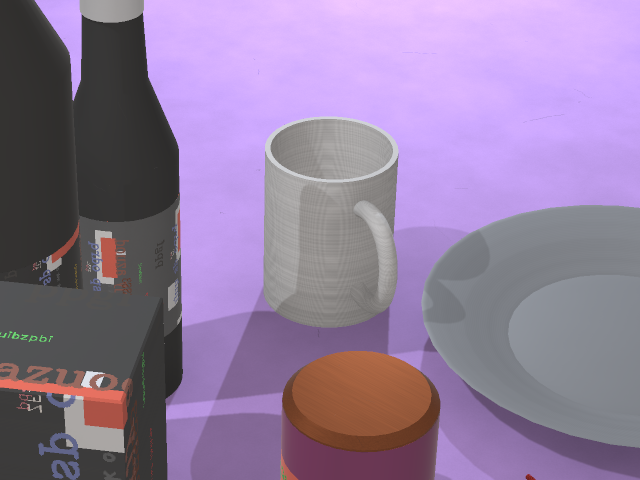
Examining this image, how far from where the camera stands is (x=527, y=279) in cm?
100.8

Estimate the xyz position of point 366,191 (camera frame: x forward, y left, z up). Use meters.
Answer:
(0.932, -0.025, 0.026)

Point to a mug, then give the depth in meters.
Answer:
(330, 221), 0.936 meters

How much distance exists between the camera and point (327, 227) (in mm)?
938

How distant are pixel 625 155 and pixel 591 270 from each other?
15.2 centimetres

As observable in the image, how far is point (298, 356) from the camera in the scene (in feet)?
3.12

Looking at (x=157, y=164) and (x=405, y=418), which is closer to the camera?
(x=405, y=418)

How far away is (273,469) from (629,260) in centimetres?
27.7

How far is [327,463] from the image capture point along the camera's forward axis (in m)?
0.71

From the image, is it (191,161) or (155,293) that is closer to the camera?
(155,293)

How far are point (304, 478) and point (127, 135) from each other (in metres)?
0.20

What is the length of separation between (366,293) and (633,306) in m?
0.16

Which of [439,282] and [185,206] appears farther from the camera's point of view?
[185,206]

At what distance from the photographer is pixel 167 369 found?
0.91 metres

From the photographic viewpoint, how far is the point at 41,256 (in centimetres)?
74.2

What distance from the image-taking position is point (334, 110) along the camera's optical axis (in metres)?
1.19

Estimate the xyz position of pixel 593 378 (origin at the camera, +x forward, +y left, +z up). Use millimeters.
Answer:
(934, -146, -74)

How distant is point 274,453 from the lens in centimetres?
88.0
